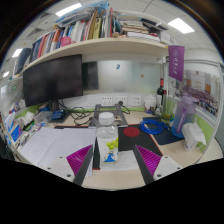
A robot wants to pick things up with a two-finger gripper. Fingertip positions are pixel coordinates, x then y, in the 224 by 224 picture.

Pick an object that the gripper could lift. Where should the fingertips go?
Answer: [[96, 121], [120, 132]]

